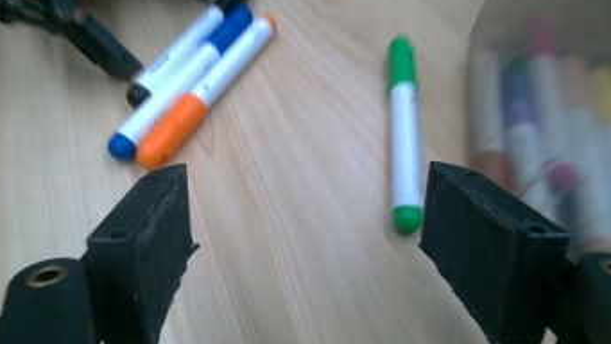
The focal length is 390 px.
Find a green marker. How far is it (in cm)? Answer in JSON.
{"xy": [405, 129], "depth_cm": 20.8}
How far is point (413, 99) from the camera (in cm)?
22.0
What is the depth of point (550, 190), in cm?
16.7
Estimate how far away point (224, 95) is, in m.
0.236
